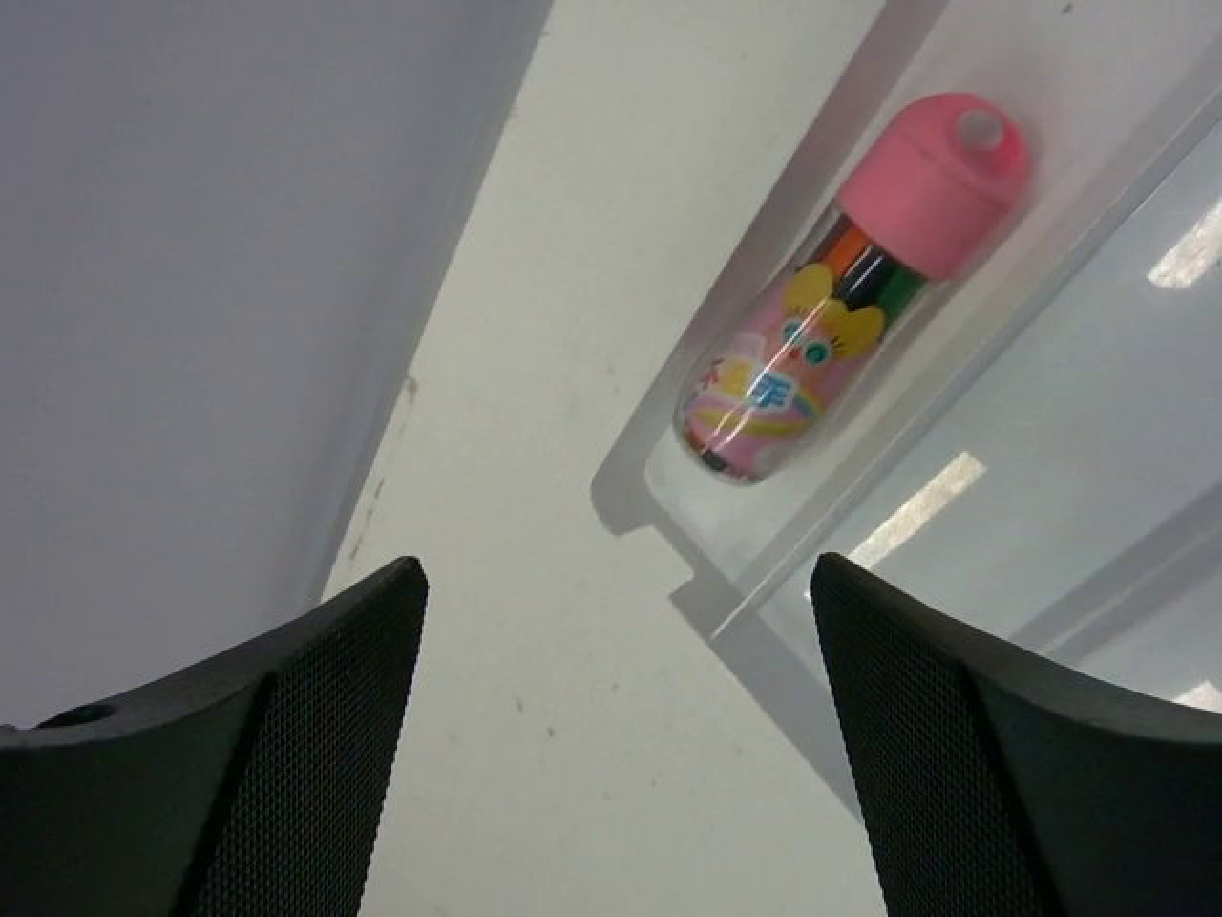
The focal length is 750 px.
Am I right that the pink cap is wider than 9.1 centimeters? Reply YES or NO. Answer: NO.
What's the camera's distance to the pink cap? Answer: 19.7 centimeters.
